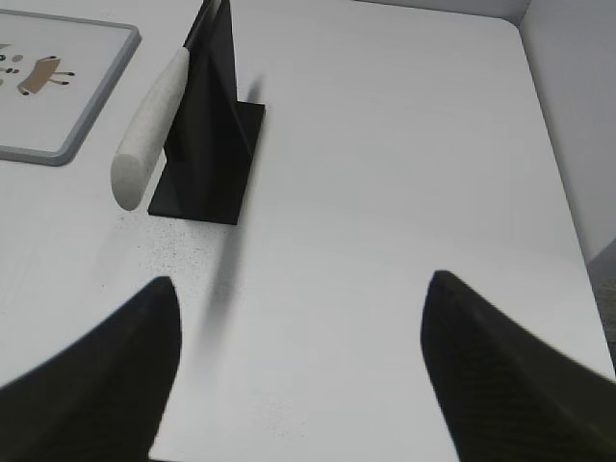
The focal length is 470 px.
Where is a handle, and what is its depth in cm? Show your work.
Location: (148, 125)
Edges: (131, 119), (167, 134)
Span in the image = √((167 - 131)² + (134 - 119)²) = 39 px
Real span ≈ 2.2 cm
Distance = focal length · real span / span in the image = 470 · 2.2 / 39 = 26.5 cm
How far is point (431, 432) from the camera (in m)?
0.321
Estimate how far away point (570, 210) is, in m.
0.449
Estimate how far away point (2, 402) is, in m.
0.068
